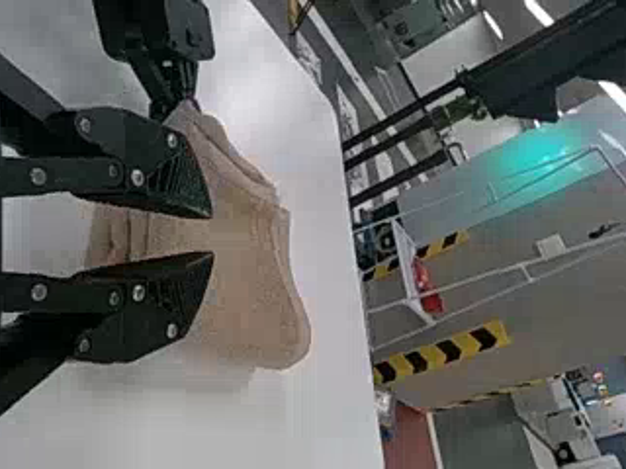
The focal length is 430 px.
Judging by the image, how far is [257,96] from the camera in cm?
65.5

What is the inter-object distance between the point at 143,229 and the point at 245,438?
18.1 centimetres

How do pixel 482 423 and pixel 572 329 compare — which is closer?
pixel 572 329

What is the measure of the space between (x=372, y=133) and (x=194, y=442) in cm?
208.5

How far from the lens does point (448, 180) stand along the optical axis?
2.713m

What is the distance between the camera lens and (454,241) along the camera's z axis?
2.456m

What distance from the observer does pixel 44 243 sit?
28.2cm

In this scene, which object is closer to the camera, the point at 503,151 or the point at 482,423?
the point at 503,151

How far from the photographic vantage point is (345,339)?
55.3cm

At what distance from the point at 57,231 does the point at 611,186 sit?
245.8 centimetres

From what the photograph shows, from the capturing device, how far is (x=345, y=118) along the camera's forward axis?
443.3cm

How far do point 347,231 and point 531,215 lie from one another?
75.34 inches

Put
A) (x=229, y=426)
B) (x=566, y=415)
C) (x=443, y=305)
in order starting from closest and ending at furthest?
(x=229, y=426)
(x=443, y=305)
(x=566, y=415)

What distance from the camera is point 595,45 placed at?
1782 millimetres

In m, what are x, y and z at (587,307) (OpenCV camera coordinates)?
(1.274, 0.341, 1.840)

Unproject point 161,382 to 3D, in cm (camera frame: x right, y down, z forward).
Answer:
(-10.2, 10.1, 30.1)

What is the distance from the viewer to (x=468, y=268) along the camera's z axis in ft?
7.544

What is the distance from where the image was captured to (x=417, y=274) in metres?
2.196

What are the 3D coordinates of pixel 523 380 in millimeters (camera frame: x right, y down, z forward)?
(1266, 879, 2433)

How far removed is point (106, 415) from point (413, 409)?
9.273 ft

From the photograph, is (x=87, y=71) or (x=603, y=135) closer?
(x=87, y=71)

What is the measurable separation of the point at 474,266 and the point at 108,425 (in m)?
2.262

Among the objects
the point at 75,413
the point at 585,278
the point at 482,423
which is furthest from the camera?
the point at 482,423
